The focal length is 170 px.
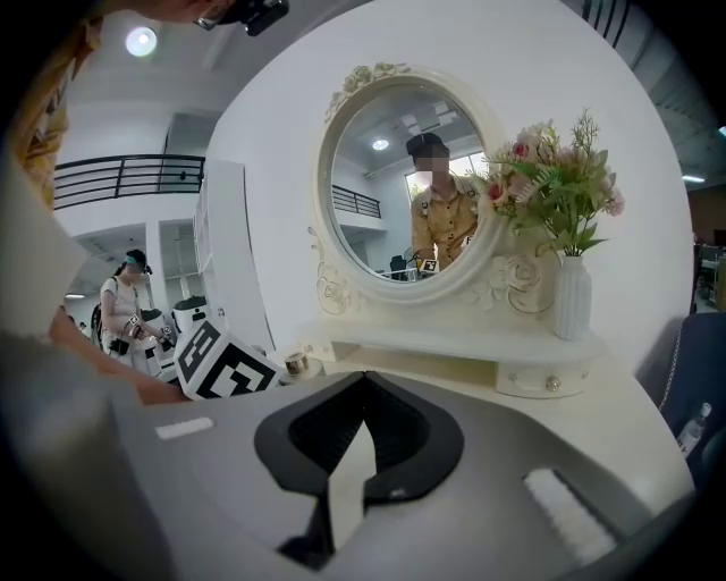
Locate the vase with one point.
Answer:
[571,296]

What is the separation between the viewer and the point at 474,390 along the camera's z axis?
247mm

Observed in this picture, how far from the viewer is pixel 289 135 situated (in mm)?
555

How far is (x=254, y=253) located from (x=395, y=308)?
96.4 cm

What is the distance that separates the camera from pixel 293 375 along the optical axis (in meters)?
0.204

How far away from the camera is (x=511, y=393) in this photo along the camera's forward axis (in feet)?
0.666

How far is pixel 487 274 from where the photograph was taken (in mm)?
294

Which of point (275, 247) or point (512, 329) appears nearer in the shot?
point (512, 329)

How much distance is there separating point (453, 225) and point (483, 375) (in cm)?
31.3

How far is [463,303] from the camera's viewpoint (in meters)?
0.334

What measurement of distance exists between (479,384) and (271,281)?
3.136 feet

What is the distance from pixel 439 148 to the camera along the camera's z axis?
0.299 metres

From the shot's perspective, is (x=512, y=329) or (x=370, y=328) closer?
(x=512, y=329)

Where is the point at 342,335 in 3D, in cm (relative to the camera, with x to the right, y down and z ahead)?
(-5.5, 11.8, 41.3)

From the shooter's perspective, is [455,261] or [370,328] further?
[370,328]

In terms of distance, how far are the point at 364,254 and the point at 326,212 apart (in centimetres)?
19.3

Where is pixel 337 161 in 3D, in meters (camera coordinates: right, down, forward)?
(-0.084, -0.393, 0.459)

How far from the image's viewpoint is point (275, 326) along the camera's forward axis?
0.957 m
